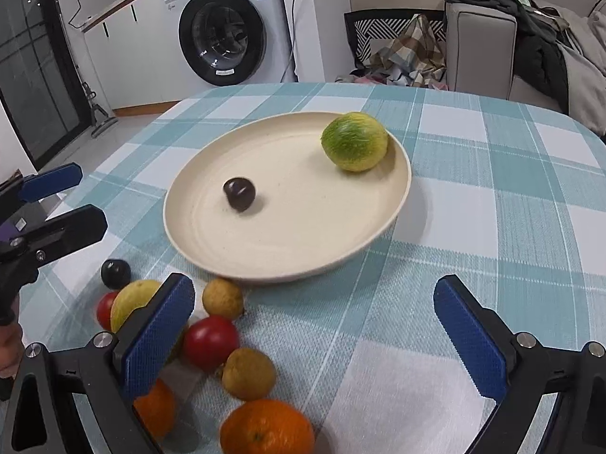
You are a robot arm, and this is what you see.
<question>Seen from the camera, does the red tomato located at (212, 339) have to move closer or farther to get over to the plate located at (312, 215)?</question>
<answer>Farther.</answer>
<question>Compared with the red tomato located at (212, 339), which side is the big yellow-green fruit located at (354, 140) on in the image, left or right?</question>
<answer>Right.</answer>
<question>Is the big yellow-green fruit located at (354, 140) thinner than 3 cm in width?</question>
<answer>No.</answer>
